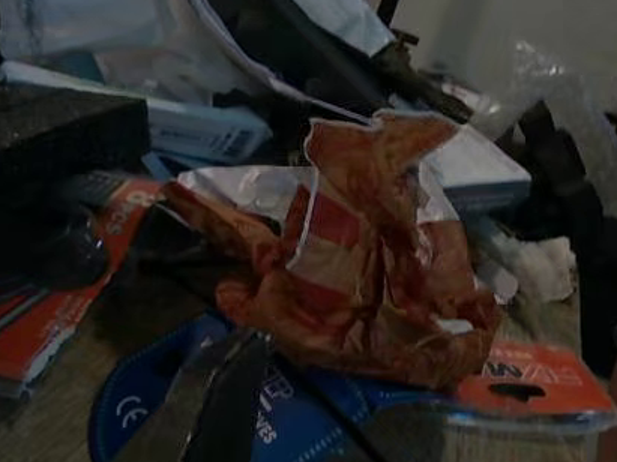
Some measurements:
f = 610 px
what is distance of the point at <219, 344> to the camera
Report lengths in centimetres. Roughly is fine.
about 10 cm
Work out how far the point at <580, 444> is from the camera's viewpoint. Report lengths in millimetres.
about 264 mm
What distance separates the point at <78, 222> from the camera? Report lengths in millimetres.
about 252 mm
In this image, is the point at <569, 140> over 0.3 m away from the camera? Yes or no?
yes
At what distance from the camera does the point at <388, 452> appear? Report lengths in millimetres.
about 232 mm
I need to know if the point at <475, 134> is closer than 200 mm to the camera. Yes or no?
no
